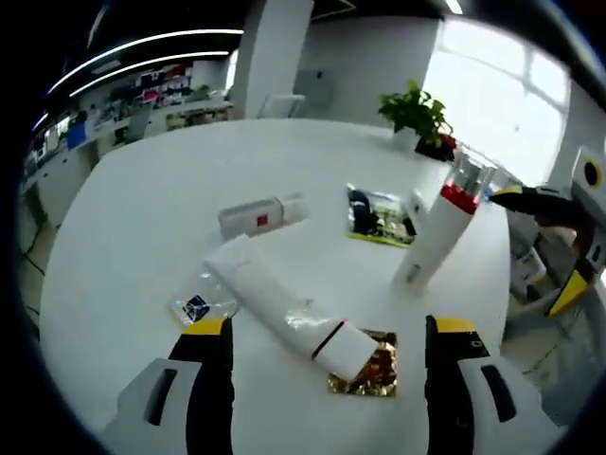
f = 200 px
1. Can you tell how far the small boxed product seen at <260, 216> is from the camera? In millimeters, please.
240 millimetres.
2. Measure the straight-line distance from the small boxed product seen at <260, 216> to the gold foil sachet seen at <371, 374>. In millimeters, please.
210 millimetres.
3. Tell me how far into the scene point <411, 162> sits, measured from the camera. In millimeters, please.
717 millimetres.
4. The gold foil sachet seen at <371, 374> or point <282, 172>: which one is farther away from the camera?
Point <282, 172>.
5. Estimate depth: the white tube seen at <284, 307>. In millimeters, please.
149 millimetres.
